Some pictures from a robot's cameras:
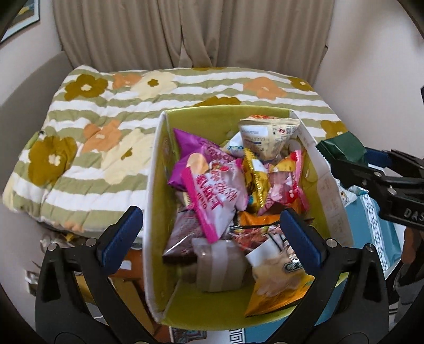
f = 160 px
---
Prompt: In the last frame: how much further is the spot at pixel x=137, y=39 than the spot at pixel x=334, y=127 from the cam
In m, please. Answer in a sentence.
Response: Along the depth axis, the spot at pixel x=137, y=39 lies beyond the spot at pixel x=334, y=127 by 0.115 meters.

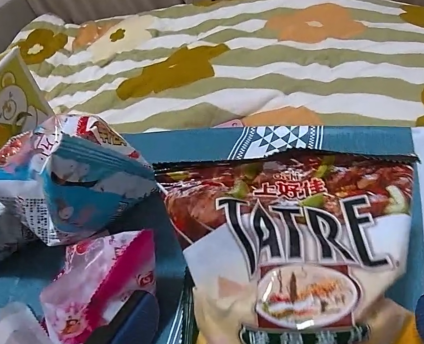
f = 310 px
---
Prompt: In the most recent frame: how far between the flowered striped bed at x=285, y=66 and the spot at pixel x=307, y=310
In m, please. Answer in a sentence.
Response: From the flowered striped bed at x=285, y=66 to the spot at pixel x=307, y=310 it is 0.645 meters.

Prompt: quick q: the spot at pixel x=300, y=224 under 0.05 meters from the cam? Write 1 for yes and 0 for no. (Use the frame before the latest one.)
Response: 0

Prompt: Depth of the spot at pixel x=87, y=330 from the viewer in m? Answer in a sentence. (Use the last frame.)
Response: The z-distance from the camera to the spot at pixel x=87, y=330 is 0.138 meters.

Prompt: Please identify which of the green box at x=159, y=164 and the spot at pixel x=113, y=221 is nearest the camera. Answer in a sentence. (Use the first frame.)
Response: Of the green box at x=159, y=164 and the spot at pixel x=113, y=221, the lower depth value goes to the green box at x=159, y=164.

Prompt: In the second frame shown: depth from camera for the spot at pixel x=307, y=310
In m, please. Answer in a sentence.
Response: In camera coordinates, the spot at pixel x=307, y=310 has a depth of 0.083 meters.

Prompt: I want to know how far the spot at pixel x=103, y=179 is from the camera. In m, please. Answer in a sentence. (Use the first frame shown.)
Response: The estimated depth of the spot at pixel x=103, y=179 from the camera is 0.499 meters.

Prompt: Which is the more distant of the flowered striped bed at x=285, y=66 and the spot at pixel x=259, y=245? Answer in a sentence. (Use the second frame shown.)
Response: Between the flowered striped bed at x=285, y=66 and the spot at pixel x=259, y=245, the greater distance from the camera belongs to the flowered striped bed at x=285, y=66.

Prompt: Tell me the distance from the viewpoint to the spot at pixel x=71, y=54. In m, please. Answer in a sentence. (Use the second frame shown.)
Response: The spot at pixel x=71, y=54 appears at a camera distance of 1.103 meters.

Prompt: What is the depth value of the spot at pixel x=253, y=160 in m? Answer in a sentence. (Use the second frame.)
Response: The camera is separated from the spot at pixel x=253, y=160 by 0.129 meters.

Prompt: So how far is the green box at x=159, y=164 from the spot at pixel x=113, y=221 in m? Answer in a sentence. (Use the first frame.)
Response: distance from the green box at x=159, y=164 to the spot at pixel x=113, y=221 is roughly 0.353 meters

